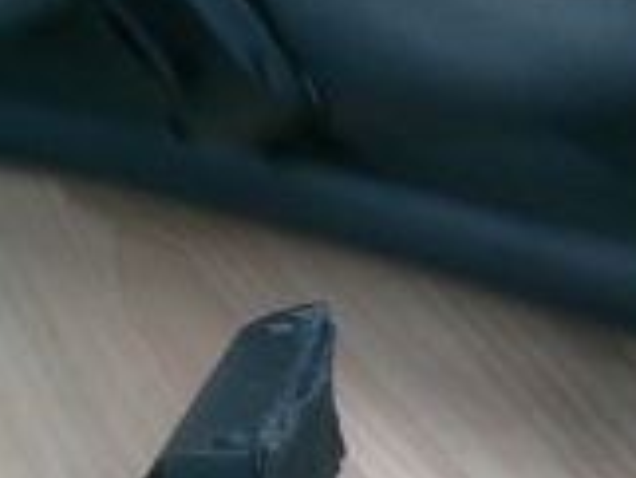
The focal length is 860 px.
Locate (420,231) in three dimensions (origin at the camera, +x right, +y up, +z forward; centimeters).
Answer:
(1.8, 0.1, 15.0)

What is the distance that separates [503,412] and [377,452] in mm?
30

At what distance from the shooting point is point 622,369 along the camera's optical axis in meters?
0.18

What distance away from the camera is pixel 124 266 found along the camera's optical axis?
249 millimetres

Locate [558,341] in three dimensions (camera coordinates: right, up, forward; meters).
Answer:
(0.056, -0.024, 0.194)

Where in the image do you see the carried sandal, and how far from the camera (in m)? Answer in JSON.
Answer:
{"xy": [507, 104], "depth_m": 0.134}

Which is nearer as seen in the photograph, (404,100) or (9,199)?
(404,100)

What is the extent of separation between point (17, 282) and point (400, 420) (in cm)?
12.4

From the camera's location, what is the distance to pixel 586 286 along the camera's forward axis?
0.461 ft

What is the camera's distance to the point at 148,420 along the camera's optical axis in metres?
0.22

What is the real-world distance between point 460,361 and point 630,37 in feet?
0.30

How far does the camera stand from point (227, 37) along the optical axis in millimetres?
134

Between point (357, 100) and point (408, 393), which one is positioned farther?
point (408, 393)

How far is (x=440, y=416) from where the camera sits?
7.56 inches

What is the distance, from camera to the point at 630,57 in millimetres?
132

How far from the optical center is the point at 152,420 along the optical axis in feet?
0.71

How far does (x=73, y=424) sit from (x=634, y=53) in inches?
6.37

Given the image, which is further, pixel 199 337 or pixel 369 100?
pixel 199 337
